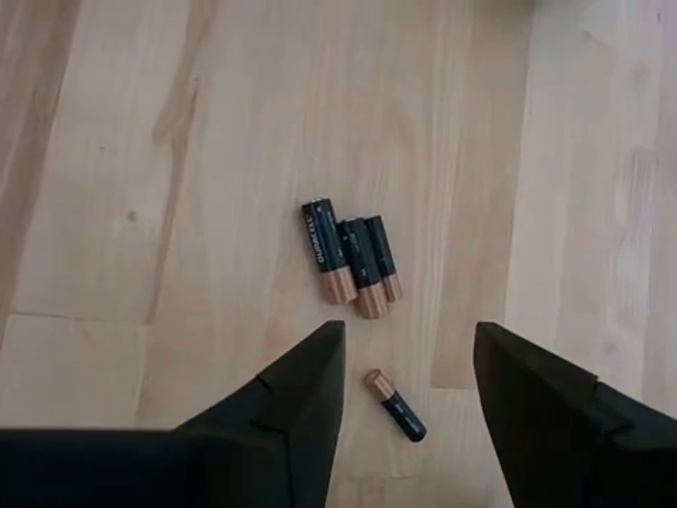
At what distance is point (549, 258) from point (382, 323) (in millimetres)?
127

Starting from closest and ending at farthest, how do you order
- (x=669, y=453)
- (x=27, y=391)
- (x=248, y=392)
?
(x=669, y=453)
(x=248, y=392)
(x=27, y=391)

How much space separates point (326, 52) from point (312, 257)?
10.1cm

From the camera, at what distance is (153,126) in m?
0.193

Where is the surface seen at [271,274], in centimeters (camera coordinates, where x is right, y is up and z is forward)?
(-3.0, -0.9, 20.9)

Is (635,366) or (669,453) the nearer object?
(669,453)

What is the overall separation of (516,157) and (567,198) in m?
0.050

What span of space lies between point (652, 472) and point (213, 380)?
0.176 meters

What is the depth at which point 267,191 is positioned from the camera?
0.211 meters

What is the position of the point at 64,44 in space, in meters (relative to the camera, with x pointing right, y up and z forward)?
(-0.105, 0.080, 0.181)

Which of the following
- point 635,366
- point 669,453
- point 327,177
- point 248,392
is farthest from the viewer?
point 635,366

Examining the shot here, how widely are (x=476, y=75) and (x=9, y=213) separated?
239 millimetres

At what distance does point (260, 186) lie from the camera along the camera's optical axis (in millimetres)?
209

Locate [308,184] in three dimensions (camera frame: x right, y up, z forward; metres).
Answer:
(-0.014, 0.033, 0.219)

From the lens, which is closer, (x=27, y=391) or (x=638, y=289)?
(x=27, y=391)

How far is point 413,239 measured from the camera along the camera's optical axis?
24.1 cm

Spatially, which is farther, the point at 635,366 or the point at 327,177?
the point at 635,366

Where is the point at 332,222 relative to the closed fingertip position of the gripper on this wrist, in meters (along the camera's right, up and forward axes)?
(-0.021, 0.034, 0.103)

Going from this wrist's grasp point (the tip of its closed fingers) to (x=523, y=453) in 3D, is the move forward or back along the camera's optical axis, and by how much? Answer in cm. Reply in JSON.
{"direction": "back", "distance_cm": 3.0}

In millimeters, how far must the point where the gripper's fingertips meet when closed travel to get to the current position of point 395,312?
128

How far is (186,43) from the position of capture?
200 millimetres

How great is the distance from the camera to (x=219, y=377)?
0.649 feet

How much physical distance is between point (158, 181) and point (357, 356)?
0.120 metres

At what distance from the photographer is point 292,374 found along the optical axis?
0.076m

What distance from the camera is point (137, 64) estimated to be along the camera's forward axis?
0.629 ft

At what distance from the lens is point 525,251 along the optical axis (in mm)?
274

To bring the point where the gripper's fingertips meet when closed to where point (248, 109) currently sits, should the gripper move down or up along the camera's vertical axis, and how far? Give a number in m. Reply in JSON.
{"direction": "up", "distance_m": 0.084}
